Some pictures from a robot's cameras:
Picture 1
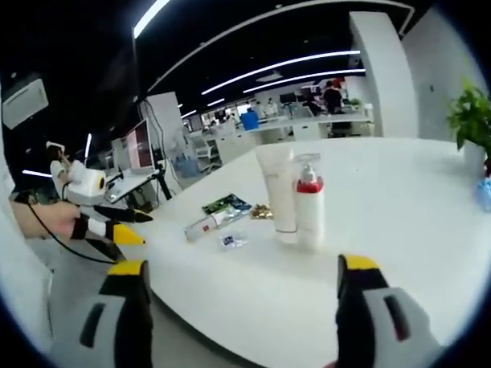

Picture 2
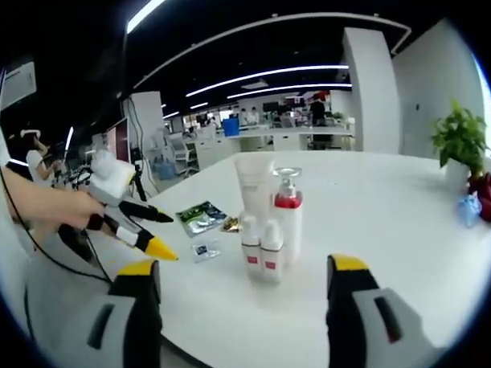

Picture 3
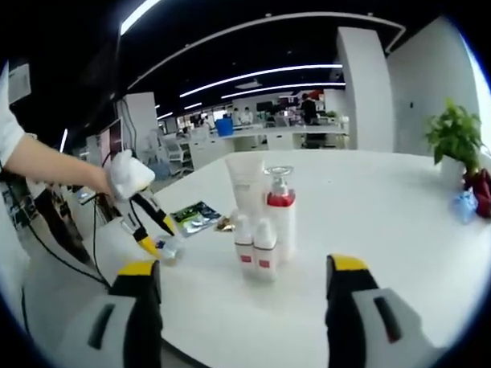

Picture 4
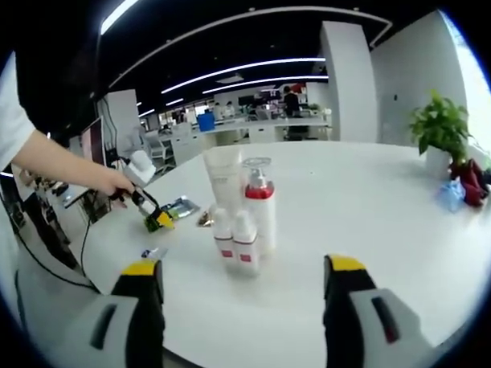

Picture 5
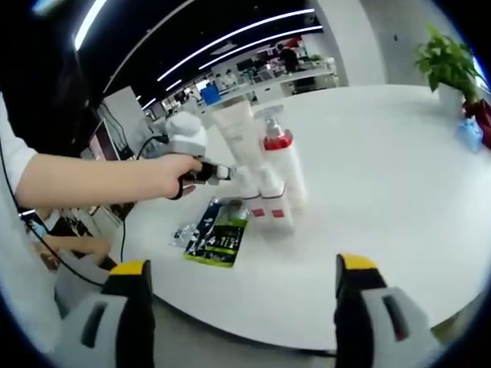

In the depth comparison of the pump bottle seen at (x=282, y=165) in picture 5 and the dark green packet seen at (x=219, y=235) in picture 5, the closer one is the pump bottle.
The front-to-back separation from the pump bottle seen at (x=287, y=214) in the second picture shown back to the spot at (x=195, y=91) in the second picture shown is 4.28 m.
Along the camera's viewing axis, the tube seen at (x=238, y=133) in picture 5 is 0.22 m out.
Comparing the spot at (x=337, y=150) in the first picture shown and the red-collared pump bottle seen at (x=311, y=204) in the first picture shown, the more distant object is the spot at (x=337, y=150) in the first picture shown.
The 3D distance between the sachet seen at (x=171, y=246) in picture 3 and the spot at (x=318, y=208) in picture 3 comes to 0.37 m.
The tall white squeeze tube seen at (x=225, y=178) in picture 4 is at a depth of 0.24 m.
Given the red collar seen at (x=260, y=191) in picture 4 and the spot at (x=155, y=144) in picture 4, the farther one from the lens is the spot at (x=155, y=144) in picture 4.
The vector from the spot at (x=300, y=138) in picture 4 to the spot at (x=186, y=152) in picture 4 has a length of 2.16 m.
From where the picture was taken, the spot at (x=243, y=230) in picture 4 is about 0.20 m away.
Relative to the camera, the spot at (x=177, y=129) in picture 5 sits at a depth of 0.24 m.
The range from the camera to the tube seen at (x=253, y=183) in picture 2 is 0.25 m.
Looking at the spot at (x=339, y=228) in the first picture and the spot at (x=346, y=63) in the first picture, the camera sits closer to the spot at (x=339, y=228) in the first picture.
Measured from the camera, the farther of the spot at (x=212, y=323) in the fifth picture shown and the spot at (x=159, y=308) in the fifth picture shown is the spot at (x=159, y=308) in the fifth picture shown.
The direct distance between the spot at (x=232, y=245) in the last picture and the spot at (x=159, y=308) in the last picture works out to 0.18 m.
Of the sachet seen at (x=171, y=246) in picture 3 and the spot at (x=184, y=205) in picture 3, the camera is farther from the spot at (x=184, y=205) in picture 3.
